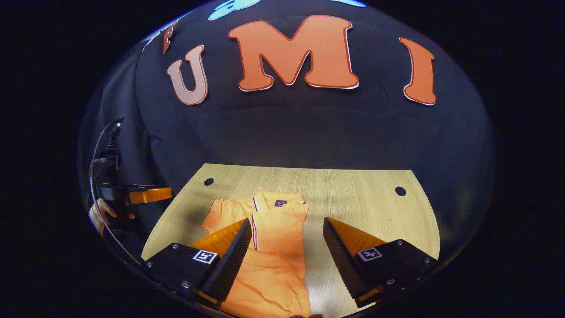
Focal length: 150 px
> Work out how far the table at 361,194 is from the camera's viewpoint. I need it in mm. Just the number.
449
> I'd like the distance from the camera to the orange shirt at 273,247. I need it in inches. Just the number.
12.8
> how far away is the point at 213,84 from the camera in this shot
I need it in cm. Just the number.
38.9
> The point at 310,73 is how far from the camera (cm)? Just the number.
31.7
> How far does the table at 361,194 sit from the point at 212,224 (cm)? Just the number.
53.9
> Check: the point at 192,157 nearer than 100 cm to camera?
yep
